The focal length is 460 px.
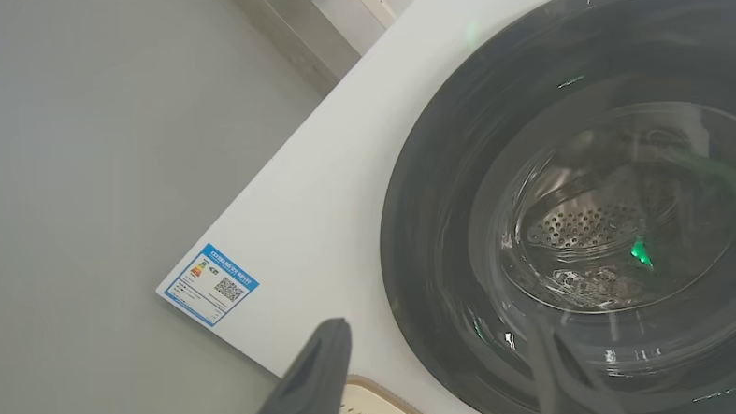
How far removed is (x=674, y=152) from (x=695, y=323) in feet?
0.669

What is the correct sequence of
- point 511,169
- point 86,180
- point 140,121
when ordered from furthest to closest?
point 140,121
point 86,180
point 511,169

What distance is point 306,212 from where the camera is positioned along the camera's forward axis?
472 mm

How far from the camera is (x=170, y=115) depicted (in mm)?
828

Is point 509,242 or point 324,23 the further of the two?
point 324,23

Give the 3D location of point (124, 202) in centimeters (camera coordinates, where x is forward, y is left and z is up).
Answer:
(65.8, 31.0, 0.2)

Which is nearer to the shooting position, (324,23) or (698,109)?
(698,109)

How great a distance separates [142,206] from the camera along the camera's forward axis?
2.209 ft

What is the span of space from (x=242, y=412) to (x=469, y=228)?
0.360m

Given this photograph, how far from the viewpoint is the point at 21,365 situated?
458 millimetres

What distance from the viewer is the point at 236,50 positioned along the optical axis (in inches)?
43.41

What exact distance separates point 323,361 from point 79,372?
499mm

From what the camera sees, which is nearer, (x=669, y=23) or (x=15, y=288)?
(x=669, y=23)

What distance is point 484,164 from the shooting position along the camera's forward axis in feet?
1.309

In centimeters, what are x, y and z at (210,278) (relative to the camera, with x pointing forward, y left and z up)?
(53.8, 17.1, -8.1)

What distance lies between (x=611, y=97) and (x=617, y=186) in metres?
0.100

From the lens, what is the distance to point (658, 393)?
445 millimetres

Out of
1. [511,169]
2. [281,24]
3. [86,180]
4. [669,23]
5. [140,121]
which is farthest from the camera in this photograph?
[281,24]

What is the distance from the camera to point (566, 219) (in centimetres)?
45.1

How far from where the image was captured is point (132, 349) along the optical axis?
1.749 ft

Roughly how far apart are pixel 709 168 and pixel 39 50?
2.792 ft

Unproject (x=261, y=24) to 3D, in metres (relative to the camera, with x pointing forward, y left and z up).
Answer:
(1.183, 0.237, 0.413)

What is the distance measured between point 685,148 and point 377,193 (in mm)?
283
